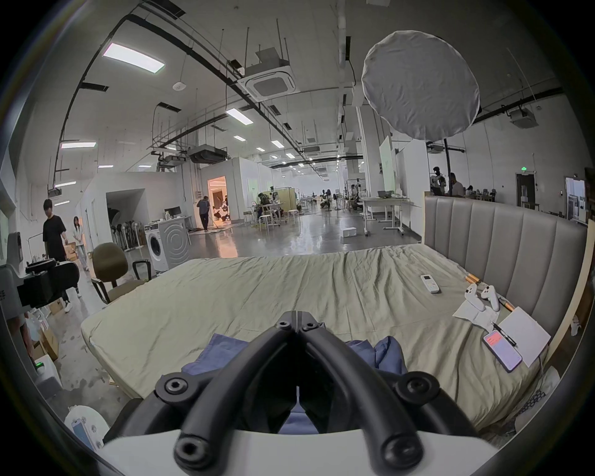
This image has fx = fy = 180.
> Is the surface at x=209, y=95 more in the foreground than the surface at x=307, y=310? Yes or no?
No.
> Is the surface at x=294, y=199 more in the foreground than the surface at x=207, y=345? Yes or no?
No.
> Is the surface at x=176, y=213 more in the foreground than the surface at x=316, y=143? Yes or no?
Yes.
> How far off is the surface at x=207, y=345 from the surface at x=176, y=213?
8.02 meters.
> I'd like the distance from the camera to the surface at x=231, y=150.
7.38 meters.
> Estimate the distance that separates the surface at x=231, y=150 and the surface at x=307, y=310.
8.73 meters.
